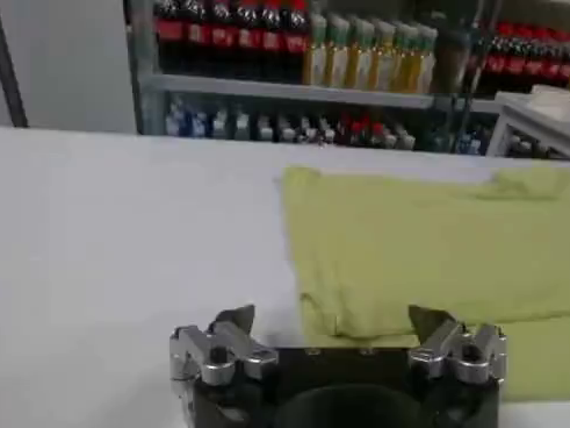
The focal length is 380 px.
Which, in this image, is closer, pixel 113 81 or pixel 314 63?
pixel 314 63

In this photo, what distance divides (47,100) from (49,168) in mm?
1518

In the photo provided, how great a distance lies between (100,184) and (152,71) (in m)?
0.855

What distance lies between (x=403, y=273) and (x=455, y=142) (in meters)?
1.046

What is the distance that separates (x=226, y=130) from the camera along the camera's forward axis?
122.4 centimetres

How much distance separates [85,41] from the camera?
1568mm

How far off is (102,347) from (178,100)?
1.310 m

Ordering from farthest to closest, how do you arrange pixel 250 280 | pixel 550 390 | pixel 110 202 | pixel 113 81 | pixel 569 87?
pixel 113 81 > pixel 569 87 > pixel 110 202 > pixel 250 280 > pixel 550 390

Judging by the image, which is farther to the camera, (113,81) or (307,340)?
(113,81)

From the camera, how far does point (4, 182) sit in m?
0.384

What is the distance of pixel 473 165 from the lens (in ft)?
1.746

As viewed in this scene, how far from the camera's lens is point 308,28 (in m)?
1.142

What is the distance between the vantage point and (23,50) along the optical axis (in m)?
1.575

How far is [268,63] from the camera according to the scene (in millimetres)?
1167

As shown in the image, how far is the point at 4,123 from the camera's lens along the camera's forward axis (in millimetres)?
1699

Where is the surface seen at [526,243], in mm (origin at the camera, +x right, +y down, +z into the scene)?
(237, 29, 359)

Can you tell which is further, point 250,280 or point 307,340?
point 250,280

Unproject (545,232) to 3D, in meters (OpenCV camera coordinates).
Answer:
(0.273, 0.019, 0.382)

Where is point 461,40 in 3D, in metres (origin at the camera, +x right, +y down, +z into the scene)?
(0.522, -0.512, 1.098)

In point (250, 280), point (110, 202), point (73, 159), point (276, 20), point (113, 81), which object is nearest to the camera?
point (250, 280)

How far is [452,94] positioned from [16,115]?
172.3cm

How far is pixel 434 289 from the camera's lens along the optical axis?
290mm

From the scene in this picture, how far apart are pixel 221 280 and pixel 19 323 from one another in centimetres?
12.2
